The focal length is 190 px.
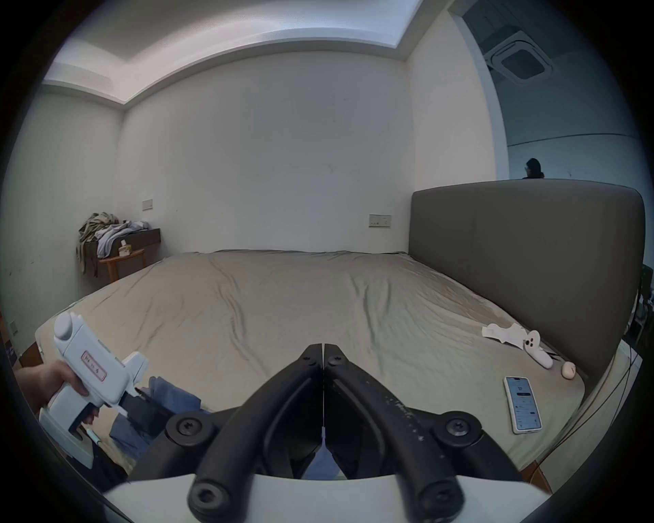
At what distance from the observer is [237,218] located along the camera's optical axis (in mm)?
1413

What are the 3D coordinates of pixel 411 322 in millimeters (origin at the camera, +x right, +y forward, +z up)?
(260, 541, -186)

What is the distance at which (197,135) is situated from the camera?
1189 mm

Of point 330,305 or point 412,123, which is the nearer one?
point 330,305

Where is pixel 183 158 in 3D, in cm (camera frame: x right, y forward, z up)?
(-127.4, 123.6, 92.0)

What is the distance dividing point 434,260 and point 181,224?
2.022 metres

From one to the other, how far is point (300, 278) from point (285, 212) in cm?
70.1

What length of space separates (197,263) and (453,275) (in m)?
1.545

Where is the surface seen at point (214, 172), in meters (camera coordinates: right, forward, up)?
(-0.924, 1.298, 0.738)

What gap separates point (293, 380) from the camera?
0.071m

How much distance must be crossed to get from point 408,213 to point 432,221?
1.290 ft

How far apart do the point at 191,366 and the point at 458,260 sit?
111.3 centimetres

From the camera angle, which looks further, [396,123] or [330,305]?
[396,123]

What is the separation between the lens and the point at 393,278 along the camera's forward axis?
0.928 meters

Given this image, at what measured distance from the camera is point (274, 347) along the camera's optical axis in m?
0.434

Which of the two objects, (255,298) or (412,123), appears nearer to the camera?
(255,298)

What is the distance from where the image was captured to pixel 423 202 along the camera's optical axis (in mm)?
1175

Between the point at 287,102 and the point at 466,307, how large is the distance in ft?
5.798

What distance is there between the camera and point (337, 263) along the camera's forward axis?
118.0cm

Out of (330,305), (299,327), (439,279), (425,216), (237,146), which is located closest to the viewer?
(299,327)

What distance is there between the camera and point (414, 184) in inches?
54.25

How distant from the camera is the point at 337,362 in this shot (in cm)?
8.3

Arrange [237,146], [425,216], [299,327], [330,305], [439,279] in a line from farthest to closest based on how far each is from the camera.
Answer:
[237,146], [425,216], [439,279], [330,305], [299,327]
